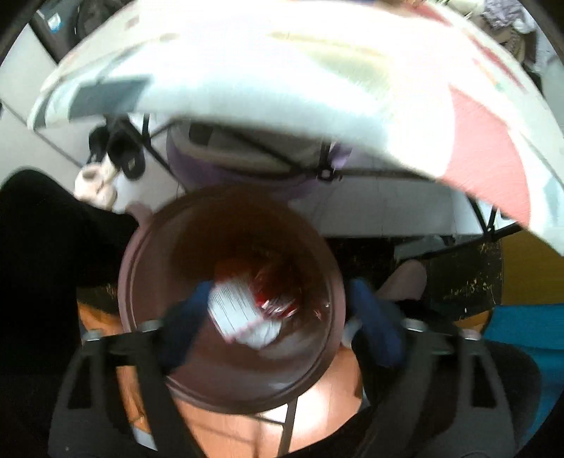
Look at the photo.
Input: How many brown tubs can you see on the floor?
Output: There is one brown tub on the floor.
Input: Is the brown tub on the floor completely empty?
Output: No, there is something red and white inside it.
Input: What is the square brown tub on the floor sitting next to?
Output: The brown tub is round, not square.
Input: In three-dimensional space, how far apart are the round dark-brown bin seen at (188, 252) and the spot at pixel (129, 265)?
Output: 10.0 centimetres.
